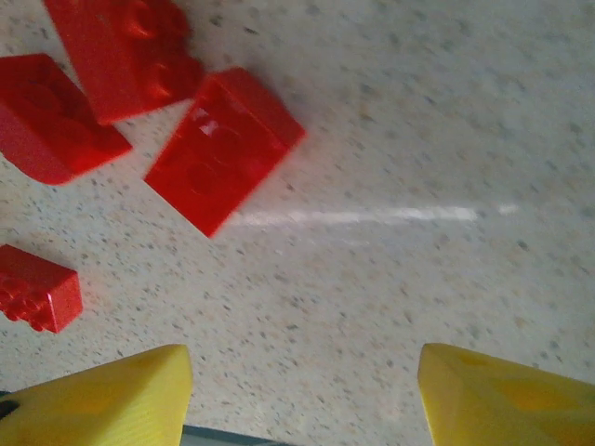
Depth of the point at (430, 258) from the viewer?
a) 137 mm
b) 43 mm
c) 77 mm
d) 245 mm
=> a)
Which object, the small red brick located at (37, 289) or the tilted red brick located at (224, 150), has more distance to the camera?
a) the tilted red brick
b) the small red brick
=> b)
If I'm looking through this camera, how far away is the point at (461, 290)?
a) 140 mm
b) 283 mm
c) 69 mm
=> a)
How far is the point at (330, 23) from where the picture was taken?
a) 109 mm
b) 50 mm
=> a)
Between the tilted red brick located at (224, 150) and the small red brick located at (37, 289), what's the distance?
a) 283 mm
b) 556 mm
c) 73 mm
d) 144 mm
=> d)
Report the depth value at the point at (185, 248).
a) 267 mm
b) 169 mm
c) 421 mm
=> b)
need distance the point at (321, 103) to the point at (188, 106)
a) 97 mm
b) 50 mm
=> b)
